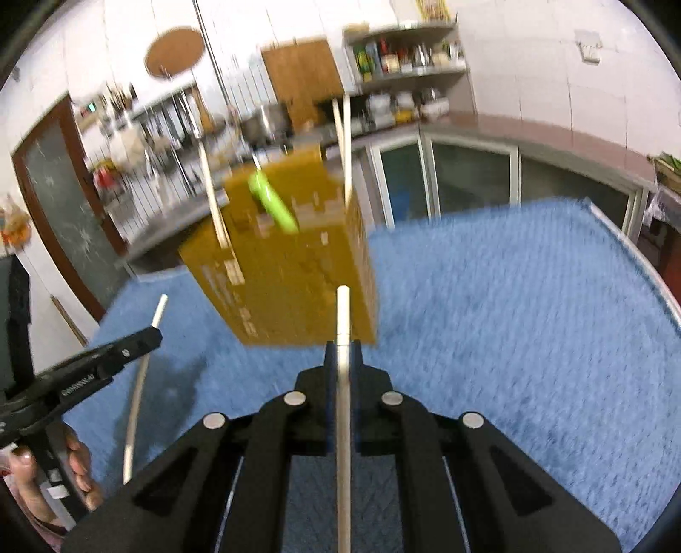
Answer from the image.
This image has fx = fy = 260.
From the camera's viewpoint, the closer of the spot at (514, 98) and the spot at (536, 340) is the spot at (536, 340).
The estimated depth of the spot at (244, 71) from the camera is 107 cm.
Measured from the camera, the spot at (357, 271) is 19 cm away.
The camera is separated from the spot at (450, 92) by 130 cm.
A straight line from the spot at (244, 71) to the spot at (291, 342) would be 157 cm long.
